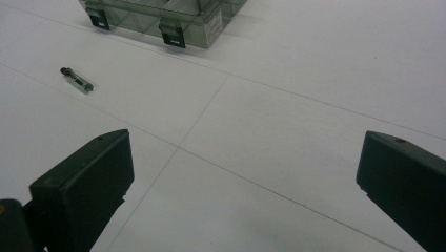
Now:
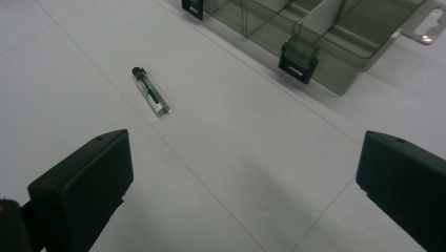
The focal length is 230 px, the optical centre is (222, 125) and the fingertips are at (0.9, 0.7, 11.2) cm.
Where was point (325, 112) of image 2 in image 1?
[200, 61]
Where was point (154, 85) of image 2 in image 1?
[79, 76]
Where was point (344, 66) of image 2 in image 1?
[197, 27]
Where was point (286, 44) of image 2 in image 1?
[160, 24]
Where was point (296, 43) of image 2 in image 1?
[165, 22]
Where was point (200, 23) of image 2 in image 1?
[109, 32]
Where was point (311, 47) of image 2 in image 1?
[173, 20]
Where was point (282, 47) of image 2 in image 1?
[159, 27]
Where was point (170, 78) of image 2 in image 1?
[92, 69]
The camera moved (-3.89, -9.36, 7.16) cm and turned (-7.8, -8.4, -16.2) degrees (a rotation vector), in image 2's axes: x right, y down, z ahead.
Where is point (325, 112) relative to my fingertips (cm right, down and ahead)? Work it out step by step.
Match in image 1: (200, 61)
Lens distortion: small
Without the rotation = (200, 61) rotated by (7.8, 8.4, 16.2) degrees = (257, 27)
Shift in y = 27 - 112 = -85 px
Pixels from centre = 27 - 125 = -98 px
Depth = (focal length * move down - pixels from centre * move ahead) / shift = (230 * (-9.36) - (-98) * 7.16) / (-85) = (-2152.8 - (-701.68)) / (-85) = -1451.12 / (-85) = 17.1 cm
Right of the camera = (x - centre x) * depth / focal length = (325 - 222) * 17.1 / 230 = 7.7 cm
Down from the camera = (y - centre y) * depth / focal length = (112 - 125) * 17.1 / 230 = -1.0 cm
From the fingertips = (right, down, depth) - fingertips = (7.7, -1.0, 17.1) - (0.9, 0.7, 11.2) = (6.8, -1.7, 5.9) cm
Between the fingers? no
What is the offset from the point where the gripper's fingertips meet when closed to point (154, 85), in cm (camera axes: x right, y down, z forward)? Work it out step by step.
Match in image 1: (79, 76)
Lens distortion: small
Without the rotation = (79, 76) rotated by (7.8, 8.4, 16.2) degrees = (139, 14)
Shift in y = 14 - 85 = -71 px
Pixels from centre = 14 - 125 = -111 px
Depth = (focal length * move down - pixels from centre * move ahead) / shift = (230 * (-9.36) - (-111) * 7.16) / (-71) = (-2152.8 - (-794.76)) / (-71) = -1358.04 / (-71) = 19.1 cm
Right of the camera = (x - centre x) * depth / focal length = (154 - 222) * 19.1 / 230 = -5.6 cm
Down from the camera = (y - centre y) * depth / focal length = (85 - 125) * 19.1 / 230 = -3.3 cm
From the fingertips = (right, down, depth) - fingertips = (-5.6, -3.3, 19.1) - (0.9, 0.7, 11.2) = (-6.5, -4.0, 7.9) cm
Between the fingers? no
